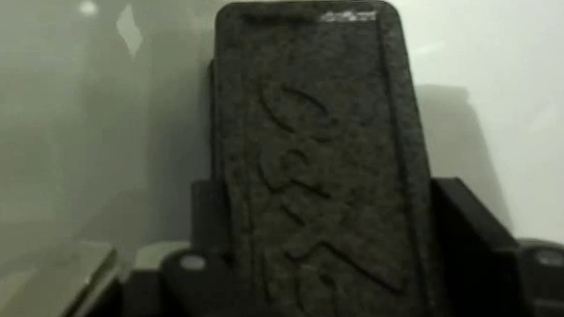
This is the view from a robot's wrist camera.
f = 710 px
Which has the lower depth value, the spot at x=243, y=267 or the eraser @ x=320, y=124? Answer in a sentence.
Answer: Comparing the spot at x=243, y=267 and the eraser @ x=320, y=124, the smaller distance from the camera belongs to the spot at x=243, y=267.
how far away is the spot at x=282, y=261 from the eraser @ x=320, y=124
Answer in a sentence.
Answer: The actual distance between the eraser @ x=320, y=124 and the spot at x=282, y=261 is close to 3.7 cm.
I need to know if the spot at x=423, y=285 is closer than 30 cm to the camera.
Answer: Yes
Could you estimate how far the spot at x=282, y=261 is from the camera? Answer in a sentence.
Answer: The depth at the spot at x=282, y=261 is 14.9 cm.
